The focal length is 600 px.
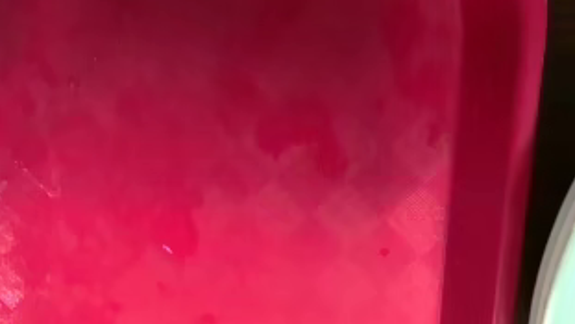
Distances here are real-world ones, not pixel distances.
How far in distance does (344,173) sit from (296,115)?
0.060ft

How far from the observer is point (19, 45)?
0.160m

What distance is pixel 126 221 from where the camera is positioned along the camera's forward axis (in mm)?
164

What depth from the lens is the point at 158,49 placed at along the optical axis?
6.02 inches

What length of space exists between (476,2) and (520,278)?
6.5 centimetres

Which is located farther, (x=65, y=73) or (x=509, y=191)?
(x=65, y=73)

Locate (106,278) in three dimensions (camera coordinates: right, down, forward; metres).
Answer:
(-0.052, 0.033, 0.167)

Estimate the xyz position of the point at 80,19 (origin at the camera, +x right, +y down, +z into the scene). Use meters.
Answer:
(-0.054, -0.037, 0.155)

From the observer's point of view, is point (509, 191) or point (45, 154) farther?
point (45, 154)

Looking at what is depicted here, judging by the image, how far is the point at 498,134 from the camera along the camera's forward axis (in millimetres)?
134

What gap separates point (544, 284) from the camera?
0.129 meters

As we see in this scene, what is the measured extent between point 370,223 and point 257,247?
0.030m

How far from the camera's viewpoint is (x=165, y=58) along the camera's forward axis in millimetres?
153

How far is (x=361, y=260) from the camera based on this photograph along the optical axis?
0.152m

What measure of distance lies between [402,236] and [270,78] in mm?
50

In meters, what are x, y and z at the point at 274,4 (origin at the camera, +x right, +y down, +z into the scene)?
(-0.003, -0.037, 0.145)

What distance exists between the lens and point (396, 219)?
5.85 inches

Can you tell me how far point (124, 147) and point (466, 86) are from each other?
87mm

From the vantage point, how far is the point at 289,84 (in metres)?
0.148

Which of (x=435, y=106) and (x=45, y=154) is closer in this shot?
(x=435, y=106)

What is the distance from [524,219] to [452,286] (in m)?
0.025
